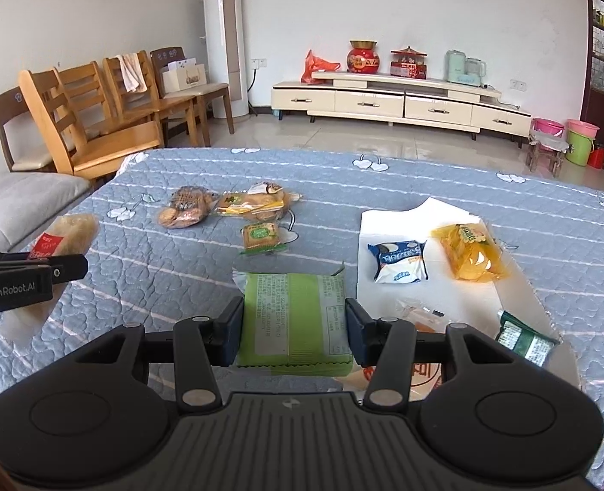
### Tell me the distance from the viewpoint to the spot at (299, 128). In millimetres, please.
About 2543 mm from the camera.

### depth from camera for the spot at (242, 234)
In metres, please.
Close to 0.422 m.

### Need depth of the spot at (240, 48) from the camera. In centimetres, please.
253.5 cm.

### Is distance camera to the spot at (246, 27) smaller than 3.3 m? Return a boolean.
true

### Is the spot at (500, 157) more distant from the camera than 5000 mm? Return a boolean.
false

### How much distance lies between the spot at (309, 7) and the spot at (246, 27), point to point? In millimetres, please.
I'd say 643 mm.

